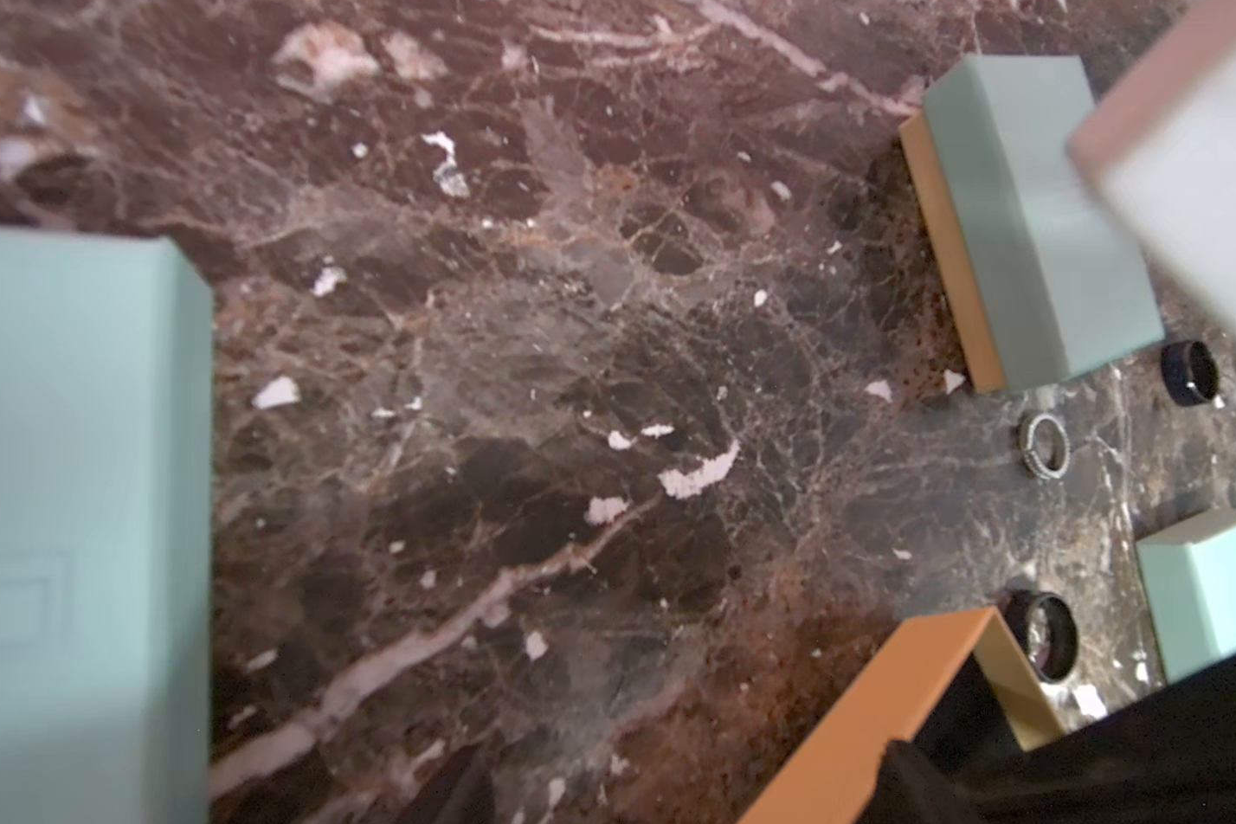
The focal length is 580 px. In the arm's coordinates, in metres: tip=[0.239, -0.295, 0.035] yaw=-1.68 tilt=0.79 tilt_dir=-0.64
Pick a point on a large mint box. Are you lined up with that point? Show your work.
Large mint box: pixel (38, 344)
Where the gripper would land if lowered vertically: (628, 738)
Offset right in the picture ≈ -0.081 m
Offset up in the picture ≈ 0.053 m
Picture right, in the arm's axes = (cos(yaw), sin(yaw)) = (cos(-1.68), sin(-1.68)) = (-0.109, -0.994)
Picture up, in the arm's axes = (-sin(yaw), cos(yaw)) = (0.994, -0.109)
Move = offset right × picture right + offset up × picture up = -0.081 × (-0.109, -0.994) + 0.053 × (0.994, -0.109) = (0.062, 0.075) m
Target = tip + move = (0.239, -0.295) + (0.062, 0.075) = (0.301, -0.220) m
Distance to move = √(0.062² + 0.075²) = 0.097 m
Lined up (within 0.02 m)? 0.097 ≥ 0.02, so no
